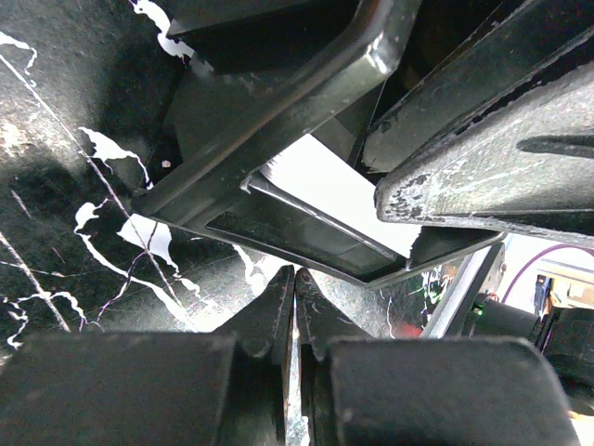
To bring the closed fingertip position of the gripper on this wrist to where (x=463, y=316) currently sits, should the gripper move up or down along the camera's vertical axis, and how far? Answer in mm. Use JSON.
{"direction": "down", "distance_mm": 74}

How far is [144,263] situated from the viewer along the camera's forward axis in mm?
120

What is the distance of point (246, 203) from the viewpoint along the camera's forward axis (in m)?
0.098

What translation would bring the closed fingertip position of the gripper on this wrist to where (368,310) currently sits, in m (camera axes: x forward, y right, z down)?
(0.094, 0.049, 0.037)

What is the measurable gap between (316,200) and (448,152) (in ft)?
0.131

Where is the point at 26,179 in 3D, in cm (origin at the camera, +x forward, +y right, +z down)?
(9.2, -7.0, -1.2)

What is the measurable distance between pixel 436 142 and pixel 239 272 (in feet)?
0.316

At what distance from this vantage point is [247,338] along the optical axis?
0.247 ft

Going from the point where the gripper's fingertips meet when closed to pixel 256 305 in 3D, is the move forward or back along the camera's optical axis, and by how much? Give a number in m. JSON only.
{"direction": "back", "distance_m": 0.051}

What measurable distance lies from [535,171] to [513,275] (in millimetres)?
474

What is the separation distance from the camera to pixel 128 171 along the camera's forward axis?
109 millimetres

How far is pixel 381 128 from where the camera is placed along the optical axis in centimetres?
10.8

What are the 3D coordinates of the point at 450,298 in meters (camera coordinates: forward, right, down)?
(0.364, 0.154, 0.073)

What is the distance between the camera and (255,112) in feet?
0.241

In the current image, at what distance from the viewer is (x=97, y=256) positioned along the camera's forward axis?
0.109 m

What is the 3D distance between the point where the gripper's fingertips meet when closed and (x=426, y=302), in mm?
210

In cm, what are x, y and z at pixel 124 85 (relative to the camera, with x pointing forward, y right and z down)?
(10.3, -5.0, -4.0)

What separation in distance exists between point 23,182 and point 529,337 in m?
0.402

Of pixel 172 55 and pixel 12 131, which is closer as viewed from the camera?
pixel 12 131

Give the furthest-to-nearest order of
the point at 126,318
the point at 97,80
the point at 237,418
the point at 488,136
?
the point at 126,318 → the point at 97,80 → the point at 488,136 → the point at 237,418

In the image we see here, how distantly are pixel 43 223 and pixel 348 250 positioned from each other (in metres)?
0.096

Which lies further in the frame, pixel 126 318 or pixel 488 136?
pixel 126 318

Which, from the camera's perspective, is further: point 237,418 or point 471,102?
point 471,102

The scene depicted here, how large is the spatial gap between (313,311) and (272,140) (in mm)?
45

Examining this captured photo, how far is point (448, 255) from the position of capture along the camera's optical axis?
15.0 cm

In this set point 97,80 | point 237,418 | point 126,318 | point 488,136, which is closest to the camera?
point 237,418

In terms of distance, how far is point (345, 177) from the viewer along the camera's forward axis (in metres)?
0.112
